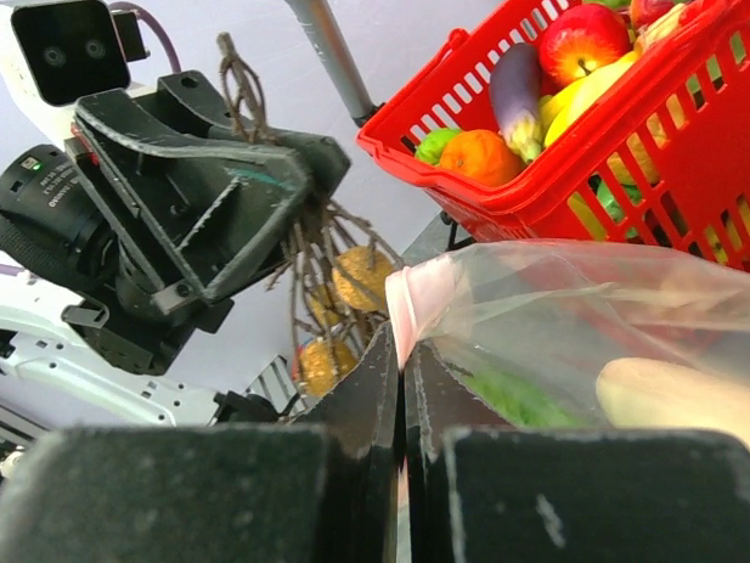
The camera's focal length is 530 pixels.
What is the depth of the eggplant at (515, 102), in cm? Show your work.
Actual span ≈ 4.1 cm
Edges: (491, 103), (538, 102)
Apparent span = √((538 - 491)² + (103 - 102)²) = 47 px
Depth = focal length × actual span / apparent span = 530 × 4.1 / 47 = 46.2 cm
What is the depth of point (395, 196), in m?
0.906
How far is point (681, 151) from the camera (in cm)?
30.2
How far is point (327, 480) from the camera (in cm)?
3.5
